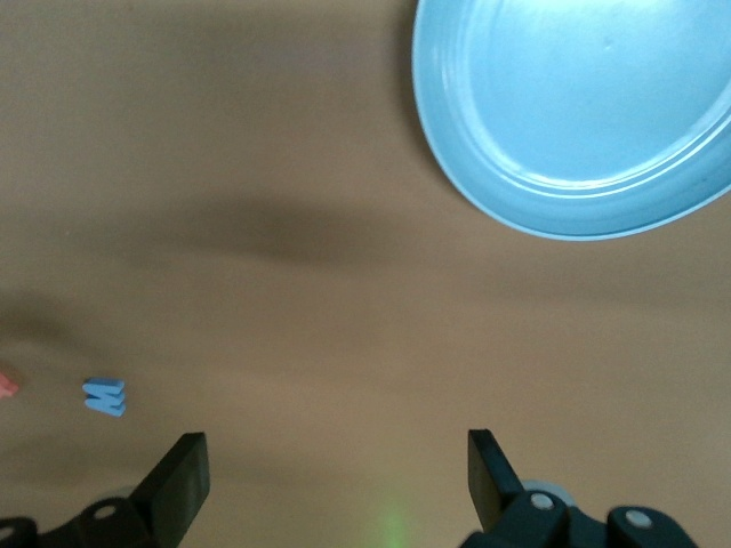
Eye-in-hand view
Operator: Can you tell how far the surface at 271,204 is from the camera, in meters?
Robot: approximately 0.280 m
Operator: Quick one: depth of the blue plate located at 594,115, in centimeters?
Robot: approximately 23.6 cm
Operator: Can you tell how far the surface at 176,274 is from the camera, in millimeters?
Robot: approximately 312 mm
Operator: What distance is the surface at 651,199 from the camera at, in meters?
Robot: approximately 0.247 m
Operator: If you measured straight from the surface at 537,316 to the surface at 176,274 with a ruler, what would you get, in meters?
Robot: approximately 0.257 m
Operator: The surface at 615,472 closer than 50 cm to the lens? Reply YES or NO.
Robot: YES
